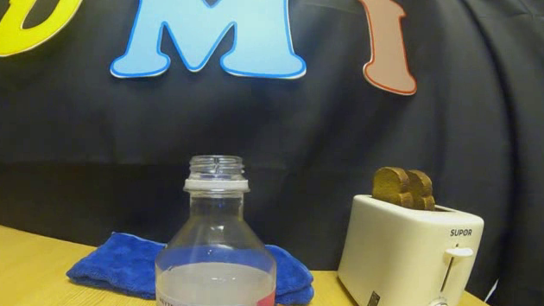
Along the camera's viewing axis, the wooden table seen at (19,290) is 20.7 centimetres out.
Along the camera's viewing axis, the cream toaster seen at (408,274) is 25.6 centimetres out.
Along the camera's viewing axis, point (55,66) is 43.5 centimetres out.
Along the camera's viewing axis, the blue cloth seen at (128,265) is 33.5 centimetres out.
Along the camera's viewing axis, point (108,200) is 45.0 centimetres out.
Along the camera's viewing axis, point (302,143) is 50.4 centimetres out.
